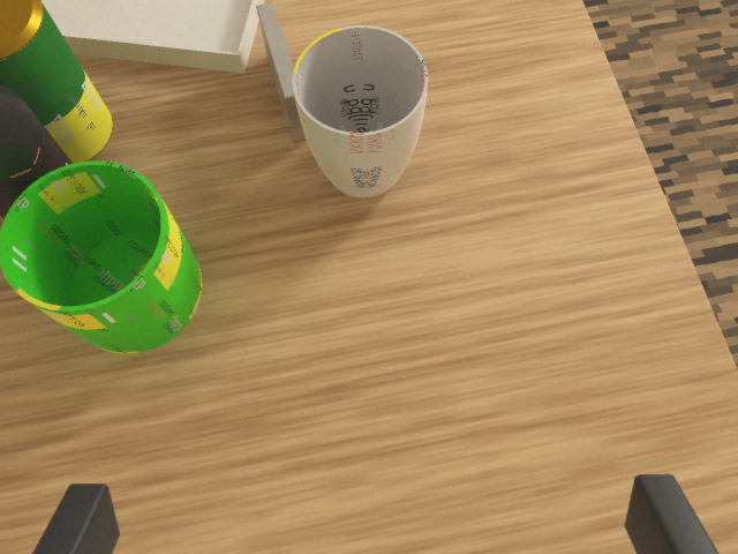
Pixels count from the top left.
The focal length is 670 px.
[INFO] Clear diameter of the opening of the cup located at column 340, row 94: 7.9 centimetres
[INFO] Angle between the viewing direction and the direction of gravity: 23°
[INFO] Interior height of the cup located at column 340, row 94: 9.2 centimetres
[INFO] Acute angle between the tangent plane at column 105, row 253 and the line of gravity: 90°
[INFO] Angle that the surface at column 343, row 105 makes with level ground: 79°
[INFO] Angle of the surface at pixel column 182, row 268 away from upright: 1°
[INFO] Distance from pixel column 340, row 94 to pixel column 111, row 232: 18.7 centimetres
